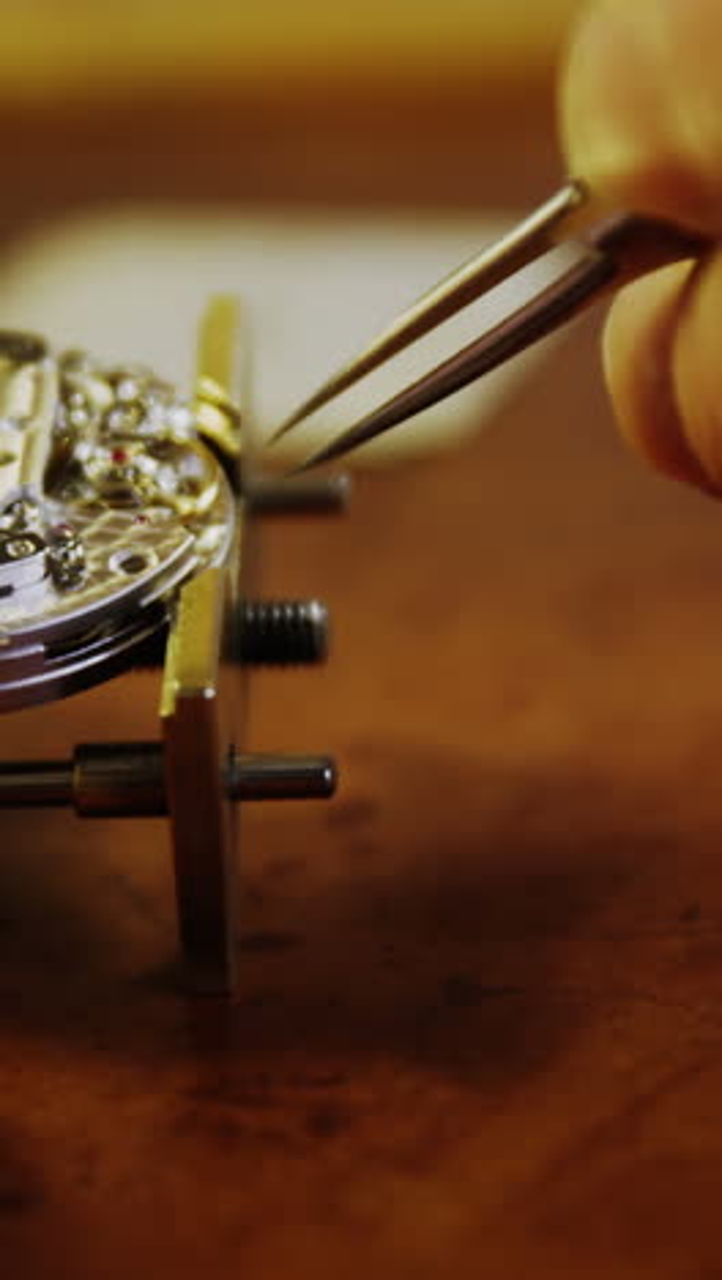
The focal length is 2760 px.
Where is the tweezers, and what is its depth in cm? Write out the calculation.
Position in the image: (518, 324)
Opposite edges: (272, 438), (654, 220)
Apparent span = sqrt((654 - 272)**2 + (438 - 220)**2) = 440 px
Actual span ~ 3.6 cm
Depth = focal length * actual span / apparent span = 2760 * 3.6 / 440 = 22.6 cm
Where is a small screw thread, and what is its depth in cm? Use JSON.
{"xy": [283, 633], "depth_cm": 25.1}
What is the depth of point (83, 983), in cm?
24.0
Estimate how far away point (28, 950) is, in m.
0.244
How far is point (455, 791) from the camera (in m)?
0.269
